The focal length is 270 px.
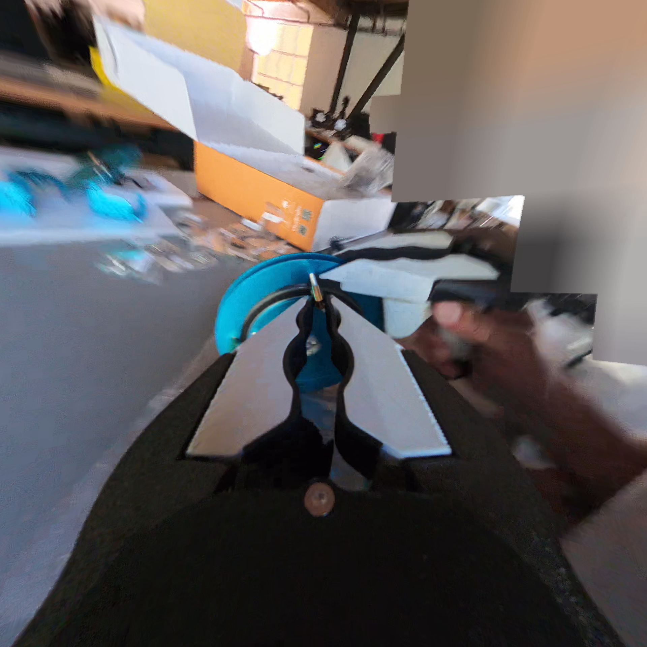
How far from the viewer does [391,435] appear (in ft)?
0.222

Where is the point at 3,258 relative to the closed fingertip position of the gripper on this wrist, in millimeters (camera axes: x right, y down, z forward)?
(-300, -46, 102)

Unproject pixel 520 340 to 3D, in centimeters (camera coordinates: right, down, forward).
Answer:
(13.1, 1.1, 18.0)

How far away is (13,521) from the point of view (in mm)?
130

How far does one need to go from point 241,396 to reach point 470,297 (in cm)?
13.2

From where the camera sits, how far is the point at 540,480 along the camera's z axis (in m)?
0.248

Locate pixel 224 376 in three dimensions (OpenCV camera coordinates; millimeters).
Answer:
(-31, 16, 84)

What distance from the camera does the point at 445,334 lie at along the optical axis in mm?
212

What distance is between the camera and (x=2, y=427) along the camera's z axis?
157 mm

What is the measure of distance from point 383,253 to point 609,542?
0.759ft

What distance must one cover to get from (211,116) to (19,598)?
826mm

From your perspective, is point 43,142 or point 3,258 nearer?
point 3,258

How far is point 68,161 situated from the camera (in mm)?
456

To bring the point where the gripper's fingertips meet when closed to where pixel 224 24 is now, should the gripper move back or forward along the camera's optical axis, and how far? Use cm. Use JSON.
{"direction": "forward", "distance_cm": 82.0}

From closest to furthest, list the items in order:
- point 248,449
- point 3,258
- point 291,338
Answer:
point 248,449 < point 291,338 < point 3,258

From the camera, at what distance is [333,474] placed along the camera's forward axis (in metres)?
0.185

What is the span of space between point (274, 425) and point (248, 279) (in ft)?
0.362

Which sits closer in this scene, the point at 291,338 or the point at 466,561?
the point at 466,561

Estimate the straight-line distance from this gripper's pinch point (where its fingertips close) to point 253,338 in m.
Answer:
0.061

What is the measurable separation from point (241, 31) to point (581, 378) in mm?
2396

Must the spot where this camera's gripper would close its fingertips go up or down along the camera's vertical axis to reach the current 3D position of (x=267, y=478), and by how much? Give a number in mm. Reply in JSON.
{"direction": "down", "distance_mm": 48}

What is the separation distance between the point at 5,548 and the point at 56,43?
6359 mm

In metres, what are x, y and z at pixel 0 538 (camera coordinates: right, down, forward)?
(-0.149, 0.099, 0.125)

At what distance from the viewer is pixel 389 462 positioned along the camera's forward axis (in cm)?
6.4

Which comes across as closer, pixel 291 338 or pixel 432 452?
pixel 432 452

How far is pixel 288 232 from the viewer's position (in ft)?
1.485

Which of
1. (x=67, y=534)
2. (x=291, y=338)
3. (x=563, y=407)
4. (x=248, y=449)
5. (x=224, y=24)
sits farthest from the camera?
(x=224, y=24)
